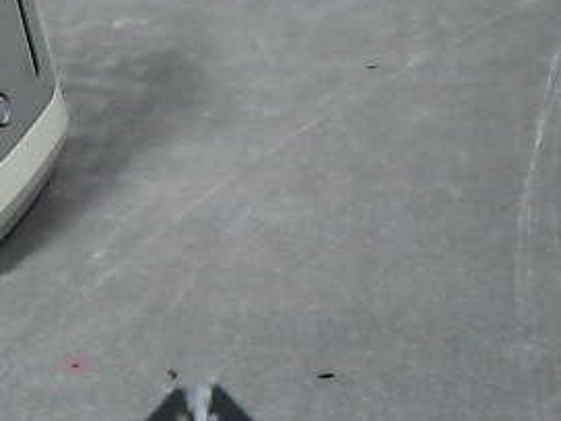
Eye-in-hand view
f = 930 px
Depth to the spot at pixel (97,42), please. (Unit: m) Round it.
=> 0.59 m
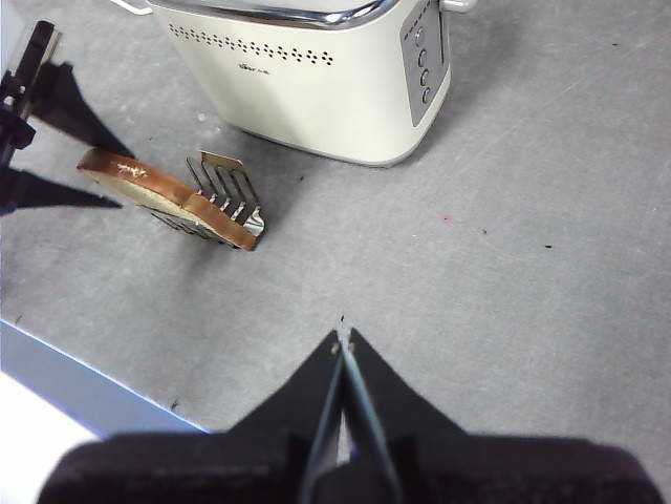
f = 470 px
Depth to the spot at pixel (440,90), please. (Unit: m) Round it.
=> 0.46 m
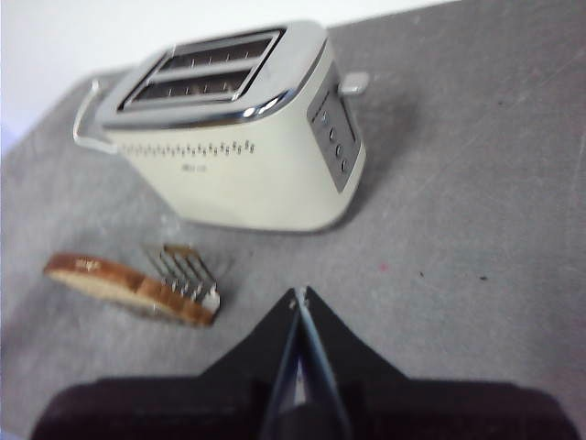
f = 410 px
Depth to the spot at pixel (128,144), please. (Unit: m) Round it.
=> 0.43 m
